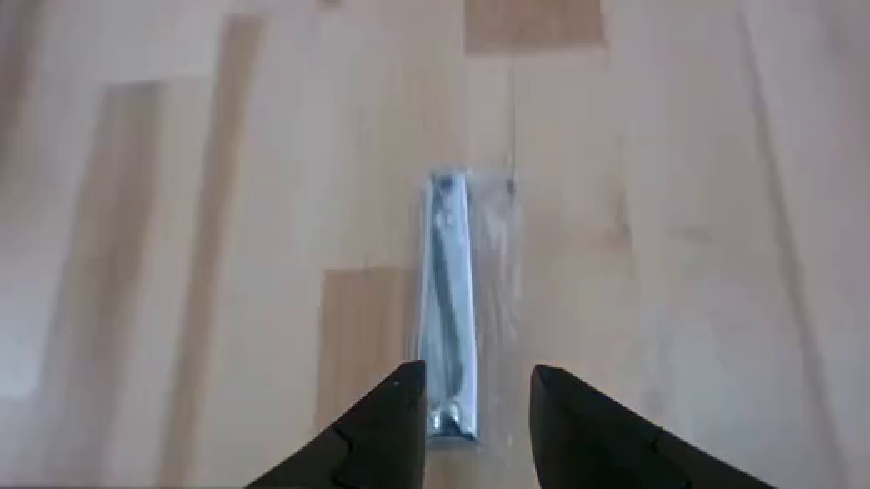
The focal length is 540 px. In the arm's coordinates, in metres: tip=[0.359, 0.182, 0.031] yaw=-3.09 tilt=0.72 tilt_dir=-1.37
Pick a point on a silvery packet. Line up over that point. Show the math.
Silvery packet: pixel (452, 304)
Where the gripper would land: (484, 402)
Error right in the picture ≈ -0.008 m
Error up in the picture ≈ 0.026 m
Picture right, in the arm's axes = (cos(yaw), sin(yaw)) = (cos(-3.09), sin(-3.09)) = (-0.999, -0.052)
Picture up, in the arm's axes = (-sin(yaw), cos(yaw)) = (0.052, -0.999)
Move = error right × picture right + error up × picture up = -0.008 × (-0.999, -0.052) + 0.026 × (0.052, -0.999) = (0.009, -0.026) m
Goal = tip + move = (0.359, 0.182) + (0.009, -0.026) = (0.368, 0.156) m
Distance to move = √(0.009² + (-0.026)²) = 0.028 m
Lined up before moving (within 0.02 m)? 0.028 ≥ 0.02, so no
